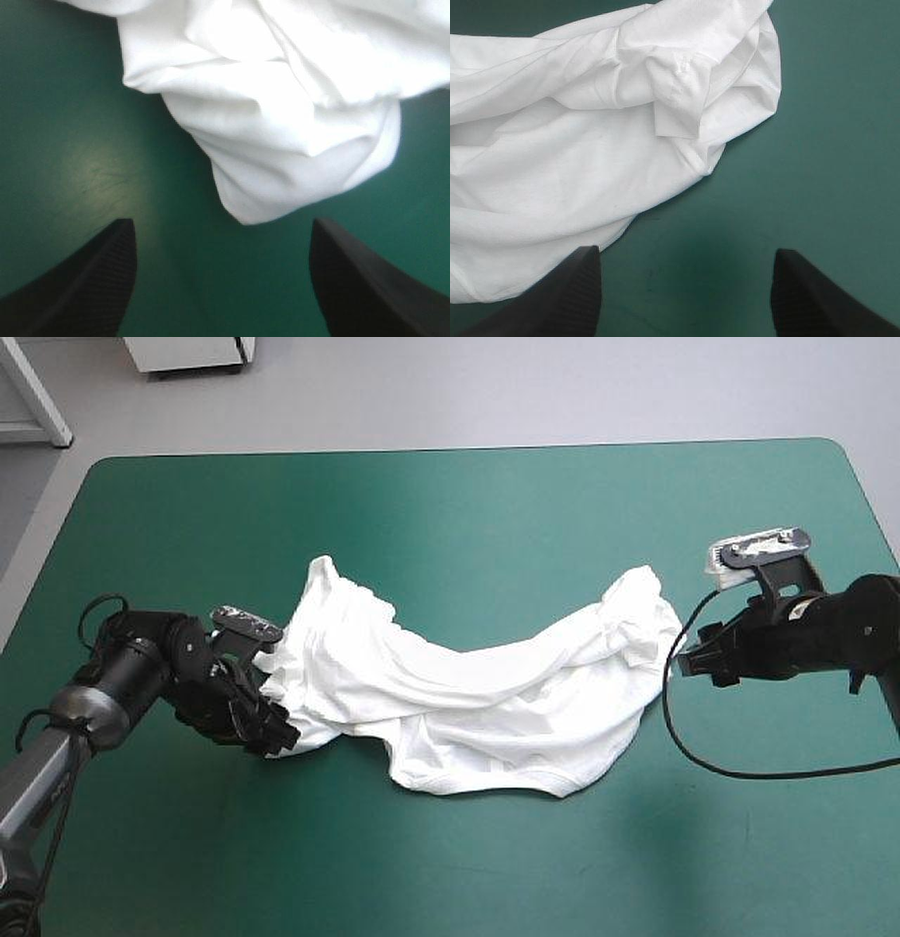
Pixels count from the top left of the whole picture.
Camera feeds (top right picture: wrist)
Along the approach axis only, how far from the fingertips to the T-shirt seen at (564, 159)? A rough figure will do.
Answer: 178 millimeters.
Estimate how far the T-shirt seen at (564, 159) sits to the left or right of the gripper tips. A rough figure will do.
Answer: Left: 91 millimeters.
